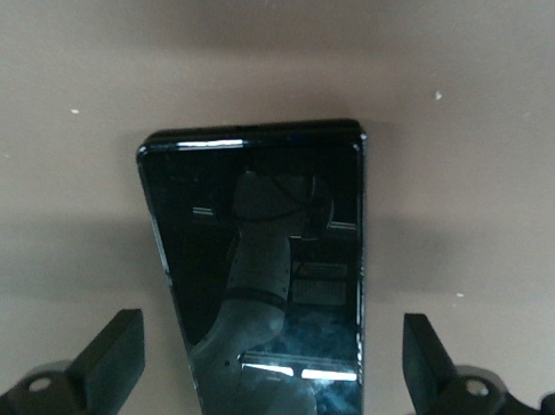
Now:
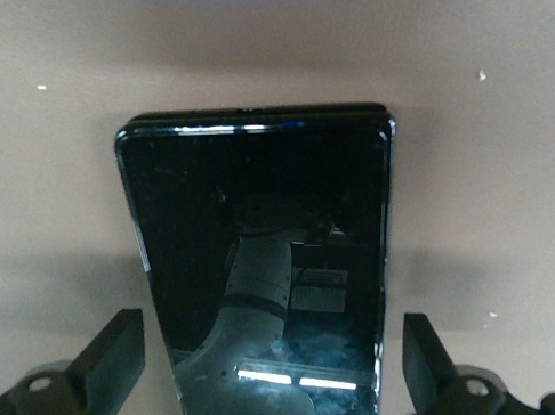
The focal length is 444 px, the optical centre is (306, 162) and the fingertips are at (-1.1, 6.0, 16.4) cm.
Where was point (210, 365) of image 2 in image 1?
[215, 355]
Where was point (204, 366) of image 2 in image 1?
[210, 356]
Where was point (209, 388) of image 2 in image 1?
[215, 376]
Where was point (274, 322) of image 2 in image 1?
[275, 314]
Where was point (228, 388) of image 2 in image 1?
[232, 377]
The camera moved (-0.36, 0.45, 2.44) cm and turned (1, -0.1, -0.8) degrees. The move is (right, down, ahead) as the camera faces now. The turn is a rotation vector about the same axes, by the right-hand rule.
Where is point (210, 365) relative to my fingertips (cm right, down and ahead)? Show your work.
Same point in image 1: (215, 355)
Lens distortion: too large to triangulate
Depth by eye ≈ 14.8 cm
Right of the camera = (x - centre x) · depth / focal length = (210 - 306) · 14.8 / 444 = -3.2 cm
Down from the camera = (y - centre y) · depth / focal length = (365 - 162) · 14.8 / 444 = 6.8 cm
From the fingertips = (right, down, depth) - fingertips = (-3.2, 6.8, 14.8) - (-1.1, 6.0, 16.4) = (-2.1, 0.8, -1.6) cm
Would the fingertips close on that exact spot? maybe
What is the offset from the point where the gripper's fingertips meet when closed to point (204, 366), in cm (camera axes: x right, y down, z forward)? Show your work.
Same point in image 1: (210, 356)
Lens distortion: too large to triangulate
Depth by eye ≈ 14.8 cm
Right of the camera = (x - centre x) · depth / focal length = (204 - 306) · 14.8 / 444 = -3.4 cm
Down from the camera = (y - centre y) · depth / focal length = (366 - 162) · 14.8 / 444 = 6.8 cm
From the fingertips = (right, down, depth) - fingertips = (-3.4, 6.8, 14.8) - (-1.1, 6.0, 16.4) = (-2.3, 0.8, -1.6) cm
Would the fingertips close on that exact spot? maybe
